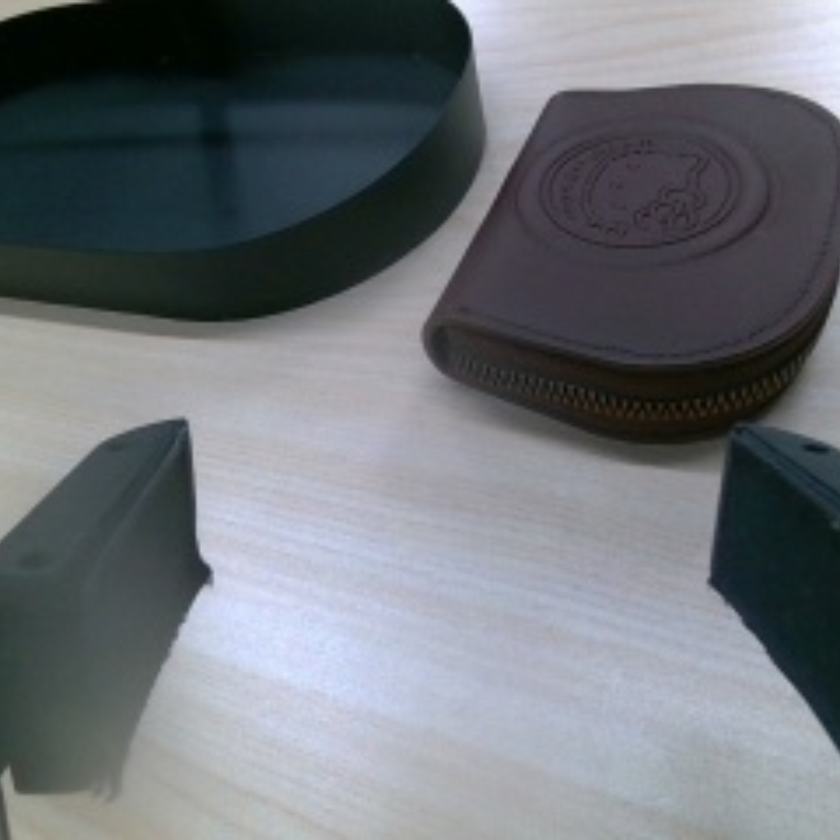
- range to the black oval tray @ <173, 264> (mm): 224
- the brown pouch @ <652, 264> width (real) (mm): 85
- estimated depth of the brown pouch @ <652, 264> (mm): 175
